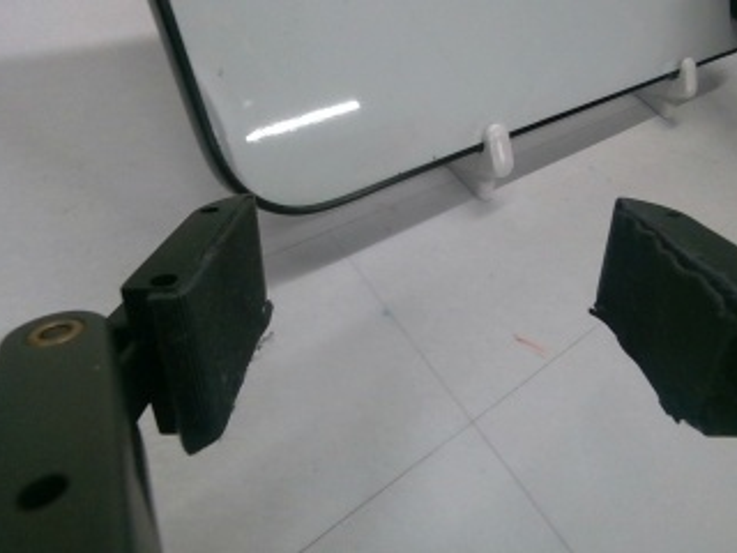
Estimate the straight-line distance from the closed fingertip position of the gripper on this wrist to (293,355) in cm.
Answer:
8.1

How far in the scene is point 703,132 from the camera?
0.307m

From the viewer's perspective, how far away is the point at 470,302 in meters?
0.198

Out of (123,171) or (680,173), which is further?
(680,173)

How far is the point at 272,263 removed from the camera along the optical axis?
192 millimetres

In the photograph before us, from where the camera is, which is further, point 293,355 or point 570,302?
point 570,302

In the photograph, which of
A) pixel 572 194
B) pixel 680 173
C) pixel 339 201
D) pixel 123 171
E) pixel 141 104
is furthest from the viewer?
pixel 680 173

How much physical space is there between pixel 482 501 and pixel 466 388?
38mm

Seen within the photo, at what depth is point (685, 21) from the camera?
27.6cm

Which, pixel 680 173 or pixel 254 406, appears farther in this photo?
pixel 680 173

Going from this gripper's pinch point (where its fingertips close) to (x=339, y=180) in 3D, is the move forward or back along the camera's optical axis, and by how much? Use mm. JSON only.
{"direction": "forward", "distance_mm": 70}

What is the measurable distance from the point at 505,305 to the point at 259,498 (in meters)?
0.115

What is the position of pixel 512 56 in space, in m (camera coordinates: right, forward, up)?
(0.062, 0.209, 0.094)

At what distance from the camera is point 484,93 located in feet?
0.673

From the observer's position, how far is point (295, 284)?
188mm

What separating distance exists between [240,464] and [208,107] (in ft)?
0.345

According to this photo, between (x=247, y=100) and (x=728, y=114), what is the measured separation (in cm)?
33.9

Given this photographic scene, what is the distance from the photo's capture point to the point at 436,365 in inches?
7.08

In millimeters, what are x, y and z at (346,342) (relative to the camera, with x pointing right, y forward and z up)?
(-7, 178, -23)

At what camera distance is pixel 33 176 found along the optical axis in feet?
0.635

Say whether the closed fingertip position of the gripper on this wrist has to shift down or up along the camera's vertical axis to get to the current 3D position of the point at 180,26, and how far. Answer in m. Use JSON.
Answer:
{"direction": "up", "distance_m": 0.064}

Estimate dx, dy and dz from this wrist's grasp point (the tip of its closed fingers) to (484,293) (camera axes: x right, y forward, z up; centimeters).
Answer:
(3.5, 9.5, -1.2)

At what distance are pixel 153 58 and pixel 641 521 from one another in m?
0.280

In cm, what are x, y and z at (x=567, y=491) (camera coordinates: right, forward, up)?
(6.7, 16.2, -7.2)

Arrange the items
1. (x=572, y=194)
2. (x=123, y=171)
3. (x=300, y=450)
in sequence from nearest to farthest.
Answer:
(x=300, y=450) < (x=123, y=171) < (x=572, y=194)

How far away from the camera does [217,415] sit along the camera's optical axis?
8.4 cm

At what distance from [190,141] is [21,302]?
0.091 meters
